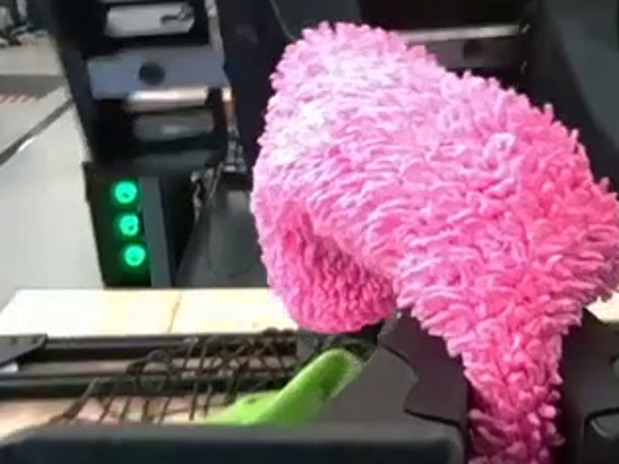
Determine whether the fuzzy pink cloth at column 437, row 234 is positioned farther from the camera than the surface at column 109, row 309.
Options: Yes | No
No
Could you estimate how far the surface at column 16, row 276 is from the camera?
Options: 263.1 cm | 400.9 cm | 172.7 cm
263.1 cm
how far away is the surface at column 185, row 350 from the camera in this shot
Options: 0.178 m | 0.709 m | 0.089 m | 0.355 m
0.709 m
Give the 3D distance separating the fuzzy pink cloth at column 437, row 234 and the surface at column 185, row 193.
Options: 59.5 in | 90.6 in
90.6 in
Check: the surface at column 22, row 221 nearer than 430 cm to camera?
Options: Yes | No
Yes
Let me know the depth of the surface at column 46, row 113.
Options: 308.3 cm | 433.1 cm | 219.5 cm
433.1 cm
